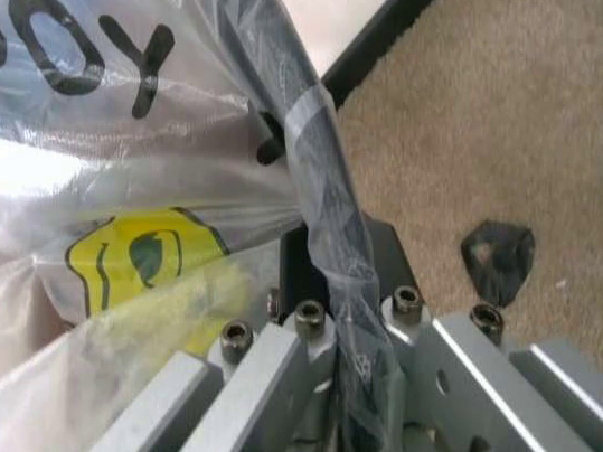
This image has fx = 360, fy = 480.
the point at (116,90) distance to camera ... 120 mm.
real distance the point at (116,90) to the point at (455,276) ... 346 mm.
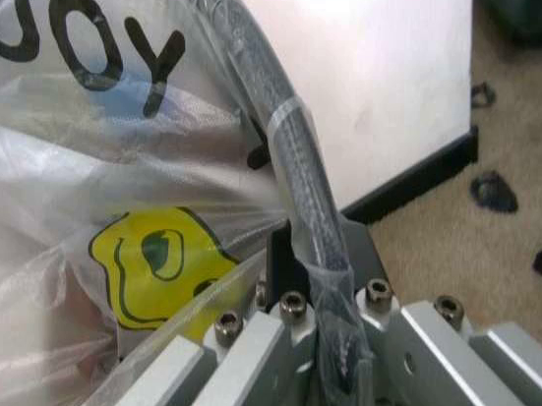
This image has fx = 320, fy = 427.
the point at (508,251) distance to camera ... 438 mm.
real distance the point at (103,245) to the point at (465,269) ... 470 mm.
